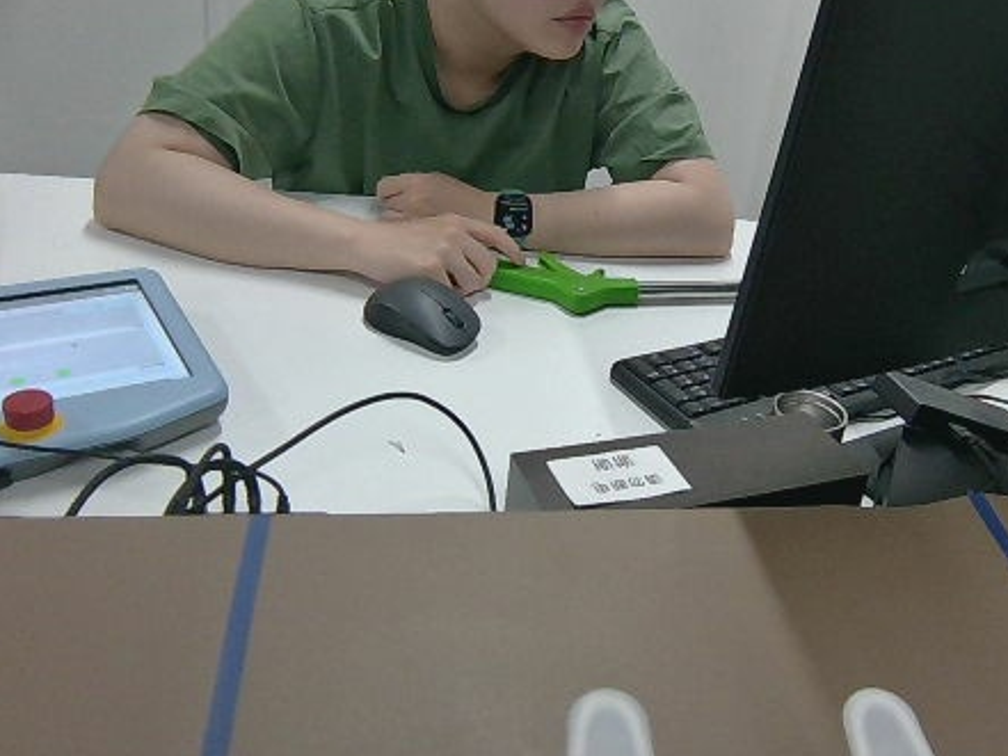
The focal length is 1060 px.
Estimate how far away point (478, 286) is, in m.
0.969
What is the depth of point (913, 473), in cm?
76.0
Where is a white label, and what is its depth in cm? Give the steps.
Position in the image: (634, 473)
Edge pixels: (561, 485), (674, 468)
Apparent size = √((674 − 561)² + (485 − 468)²) = 114 px
True size ≈ 7.5 cm
Depth = focal length × true size ÷ apparent size = 1060 × 7.5 ÷ 114 = 69.7 cm
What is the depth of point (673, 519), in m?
0.570
